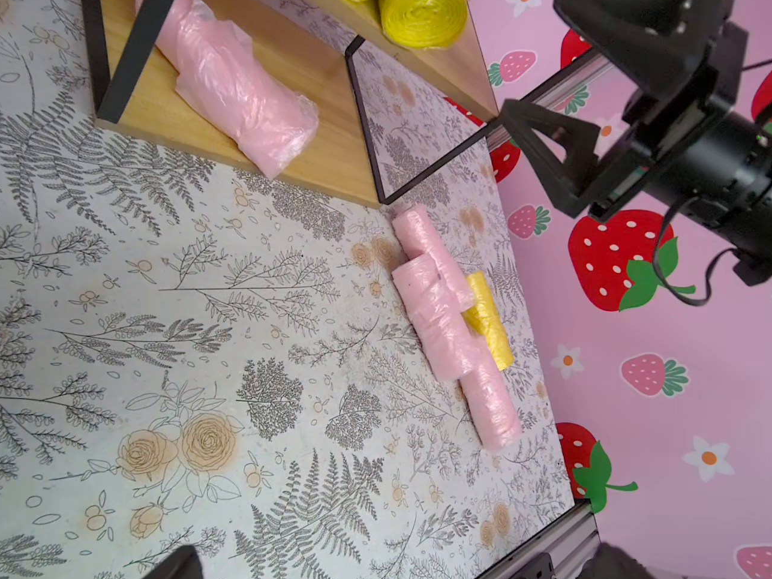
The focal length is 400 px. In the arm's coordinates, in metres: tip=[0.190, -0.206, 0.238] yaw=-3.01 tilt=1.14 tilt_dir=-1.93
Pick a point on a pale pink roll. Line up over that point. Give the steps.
Pale pink roll: at (417, 234)
Spot straight below the gripper: (131, 552)
Offset right in the picture ≈ 0.208 m
Offset up in the picture ≈ 0.317 m
Picture right, in the arm's axes = (cos(yaw), sin(yaw)) = (cos(-3.01), sin(-3.01)) = (-0.991, -0.131)
Picture up, in the arm's axes = (-sin(yaw), cos(yaw)) = (0.131, -0.991)
Move = offset right × picture right + offset up × picture up = 0.208 × (-0.991, -0.131) + 0.317 × (0.131, -0.991) = (-0.165, -0.341) m
New position = tip + move = (0.190, -0.206) + (-0.165, -0.341) = (0.025, -0.547) m
Distance to move = √((-0.165)² + (-0.341)²) = 0.379 m
Lined up before moving (within 0.02 m)? 0.379 ≥ 0.02, so no
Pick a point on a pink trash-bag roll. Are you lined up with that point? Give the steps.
Pink trash-bag roll: at (225, 84)
Spot straight below the gripper: (131, 552)
Offset right in the picture ≈ -0.033 m (as if seen from straight overhead; perspective puts the point's pixel right of the landing spot)
Offset up in the picture ≈ 0.302 m
Picture right, in the arm's axes = (cos(yaw), sin(yaw)) = (cos(-3.01), sin(-3.01)) = (-0.991, -0.131)
Picture up, in the arm's axes = (-sin(yaw), cos(yaw)) = (0.131, -0.991)
Move = offset right × picture right + offset up × picture up = -0.033 × (-0.991, -0.131) + 0.302 × (0.131, -0.991) = (0.072, -0.295) m
New position = tip + move = (0.190, -0.206) + (0.072, -0.295) = (0.262, -0.501) m
Distance to move = √(0.072² + (-0.295)²) = 0.304 m
Lined up (within 0.02 m)? 0.304 ≥ 0.02, so no
